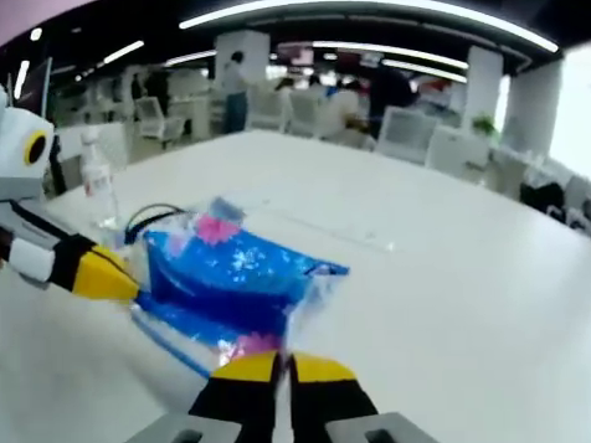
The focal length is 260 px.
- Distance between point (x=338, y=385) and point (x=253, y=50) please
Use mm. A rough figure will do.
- I'd say 5919 millimetres.
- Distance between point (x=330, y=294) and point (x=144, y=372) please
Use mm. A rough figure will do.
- I'd say 216 millimetres.
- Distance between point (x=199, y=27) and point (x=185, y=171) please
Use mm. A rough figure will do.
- I'd say 5810 millimetres.
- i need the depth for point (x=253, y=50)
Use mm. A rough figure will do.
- That's 4640 millimetres.
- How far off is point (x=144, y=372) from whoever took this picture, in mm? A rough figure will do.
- Somewhere near 180 millimetres.
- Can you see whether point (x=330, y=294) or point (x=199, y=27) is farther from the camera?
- Point (x=199, y=27) is further.
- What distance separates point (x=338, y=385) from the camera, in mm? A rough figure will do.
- Roughly 74 millimetres from the viewpoint.
